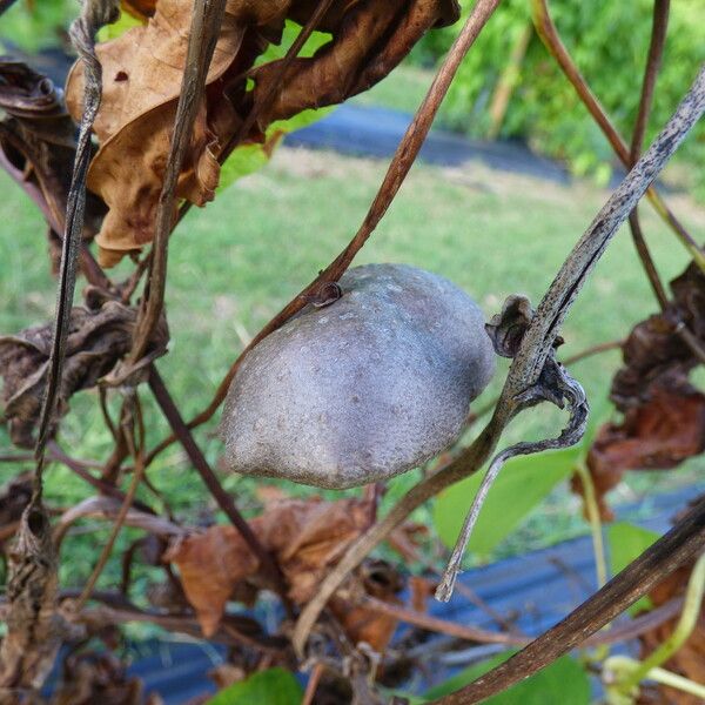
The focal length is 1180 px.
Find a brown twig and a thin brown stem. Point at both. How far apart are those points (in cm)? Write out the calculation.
Brown twig: pixel (213, 481), depth ~ 37.8 cm
Thin brown stem: pixel (119, 517), depth ~ 40.2 cm
Difference in the image plane ~ 3.8 cm
Depth difference = 40.2 - 37.8 = 2.4 cm
Distance = sqrt(difference in the image plane**2 + depth difference**2) = sqrt(3.8**2 + 2.4**2) = 4.5 cm
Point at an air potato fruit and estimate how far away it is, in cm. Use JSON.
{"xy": [358, 382], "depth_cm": 28.2}
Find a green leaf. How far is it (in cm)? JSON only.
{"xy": [530, 689], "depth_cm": 39.7}
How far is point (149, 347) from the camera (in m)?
0.334
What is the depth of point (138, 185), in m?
0.323
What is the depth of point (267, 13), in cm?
29.6
